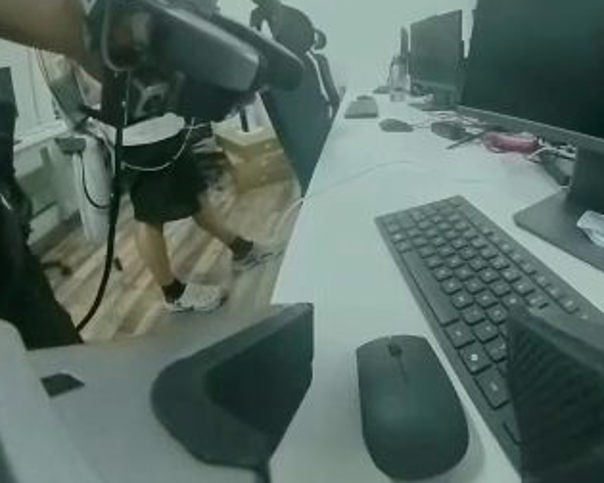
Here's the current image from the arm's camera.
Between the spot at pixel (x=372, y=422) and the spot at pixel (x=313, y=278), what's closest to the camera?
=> the spot at pixel (x=372, y=422)
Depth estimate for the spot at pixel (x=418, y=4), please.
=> 198.9 centimeters
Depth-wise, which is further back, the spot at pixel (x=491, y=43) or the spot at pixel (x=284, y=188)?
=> the spot at pixel (x=284, y=188)
